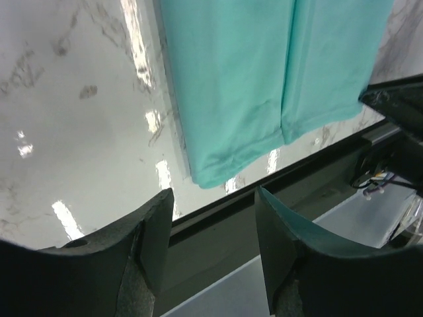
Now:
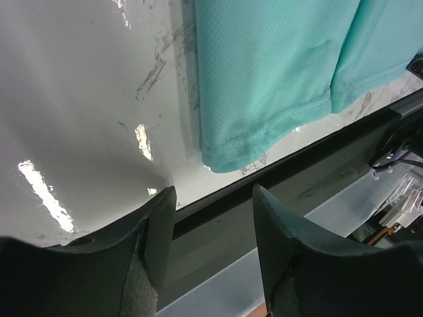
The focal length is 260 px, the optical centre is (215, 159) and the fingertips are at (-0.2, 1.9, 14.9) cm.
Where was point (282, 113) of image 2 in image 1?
[244, 147]
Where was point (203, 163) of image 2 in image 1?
[193, 183]
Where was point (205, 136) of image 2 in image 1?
[191, 164]
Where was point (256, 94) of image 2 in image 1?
[222, 137]
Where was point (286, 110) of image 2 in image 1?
[247, 145]
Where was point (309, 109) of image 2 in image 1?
[265, 143]
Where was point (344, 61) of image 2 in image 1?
[283, 110]
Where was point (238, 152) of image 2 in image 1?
[214, 174]
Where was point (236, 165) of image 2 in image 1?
[215, 183]
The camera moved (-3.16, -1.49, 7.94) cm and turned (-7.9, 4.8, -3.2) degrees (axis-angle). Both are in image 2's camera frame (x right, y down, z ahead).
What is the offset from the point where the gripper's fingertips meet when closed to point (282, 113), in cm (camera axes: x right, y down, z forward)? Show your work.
Same point in image 1: (244, 147)
Lens distortion: small
With the camera's turn undone = (244, 147) rotated by (7.9, -4.8, 3.2) degrees = (224, 112)
Disparity in x = 224 - 282 = -58 px
Pixels from centre = 224 - 215 = 9 px
Depth = (focal length · move right - pixels from centre · move ahead) / disparity = (260 · (-3.16) - 9 · 7.94) / (-58) = (-821.6 - 71.46) / (-58) = -893.06 / (-58) = 15.4 cm
Right of the camera = (x - centre x) · depth / focal length = (282 - 215) · 15.4 / 260 = 4.0 cm
Down from the camera = (y - centre y) · depth / focal length = (113 - 159) · 15.4 / 260 = -2.7 cm
Offset = (right, down, depth) - fingertips = (4.0, -2.7, 15.4) - (-0.2, 1.9, 14.9) = (4.2, -4.6, 0.5) cm
Between the fingers? no
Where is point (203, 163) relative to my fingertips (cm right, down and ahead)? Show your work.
Same point in image 1: (193, 183)
Lens distortion: small
With the camera's turn undone = (193, 183) rotated by (7.9, -4.8, 3.2) degrees = (171, 145)
Disparity in x = 171 - 203 = -32 px
Pixels from centre = 171 - 215 = -44 px
Depth = (focal length · move right - pixels from centre · move ahead) / disparity = (260 · (-3.16) - (-44) · 7.94) / (-32) = (-821.6 - (-349.36)) / (-32) = -472.24 / (-32) = 14.8 cm
Right of the camera = (x - centre x) · depth / focal length = (203 - 215) · 14.8 / 260 = -0.7 cm
Down from the camera = (y - centre y) · depth / focal length = (163 - 159) · 14.8 / 260 = 0.2 cm
Offset = (right, down, depth) - fingertips = (-0.7, 0.2, 14.8) - (-0.2, 1.9, 14.9) = (-0.5, -1.7, -0.1) cm
Between the fingers? maybe
